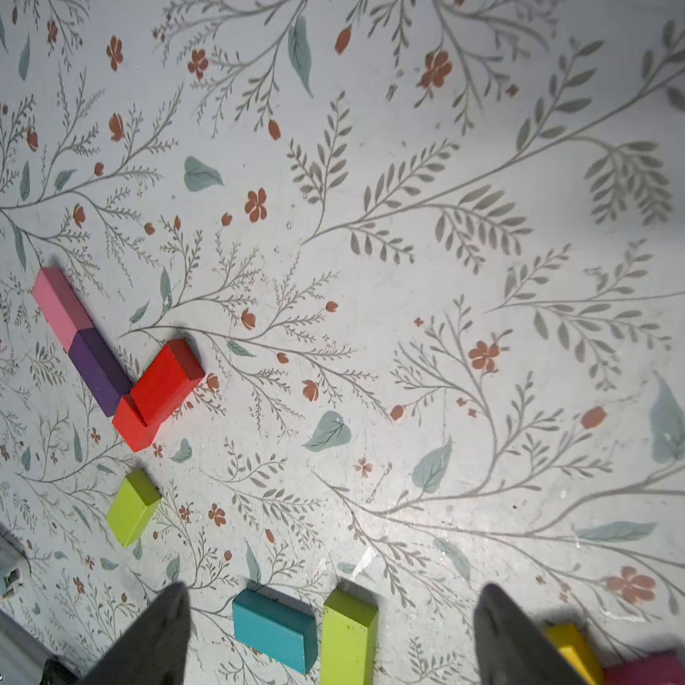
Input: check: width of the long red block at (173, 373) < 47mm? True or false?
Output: True.
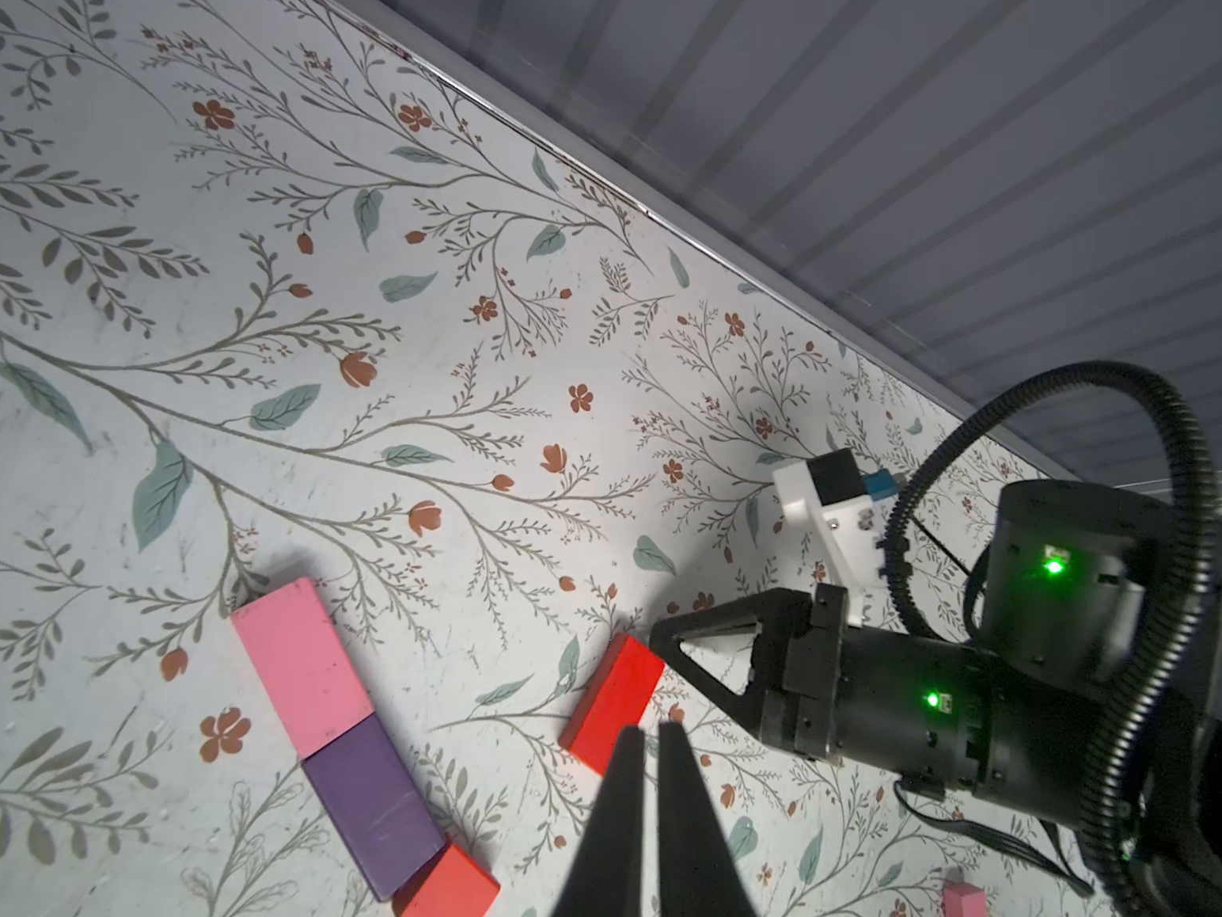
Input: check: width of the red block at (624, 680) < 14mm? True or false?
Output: False.
